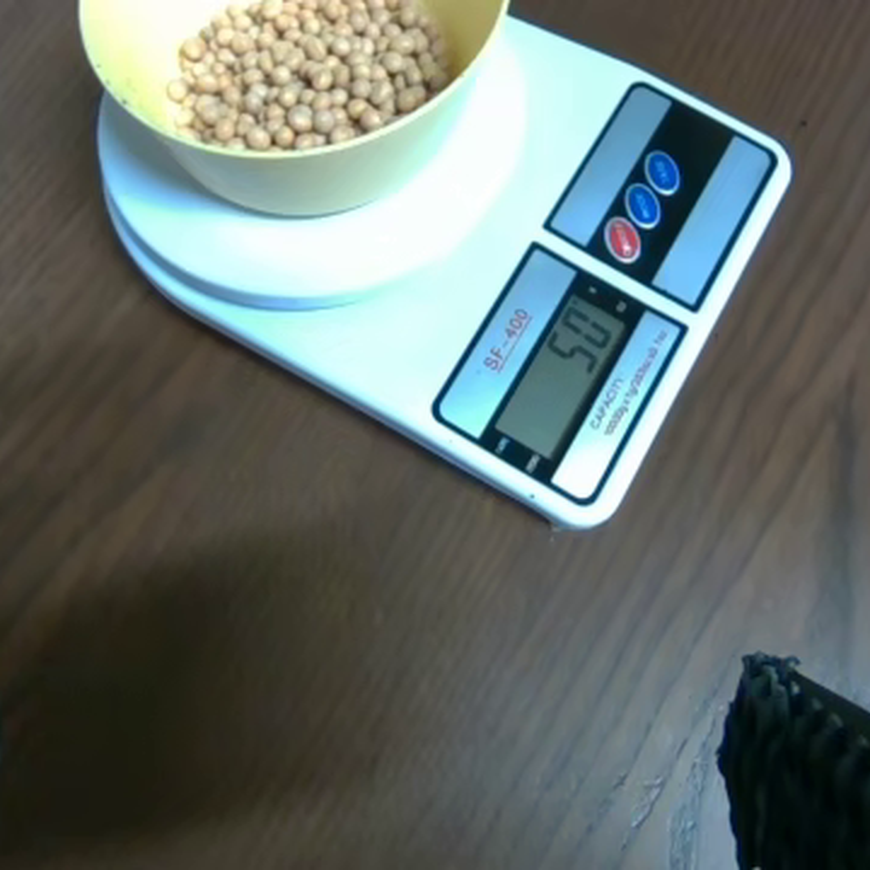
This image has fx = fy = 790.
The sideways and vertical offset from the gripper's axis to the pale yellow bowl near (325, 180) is 10 millimetres to the left and 41 millimetres up.
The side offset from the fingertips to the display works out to 68 millimetres to the right.
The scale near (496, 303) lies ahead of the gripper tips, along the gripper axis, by 169 millimetres.
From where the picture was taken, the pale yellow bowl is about 213 millimetres away.
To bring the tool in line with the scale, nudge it right.
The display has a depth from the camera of 243 millimetres.
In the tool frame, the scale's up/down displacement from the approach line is 1 millimetre up.
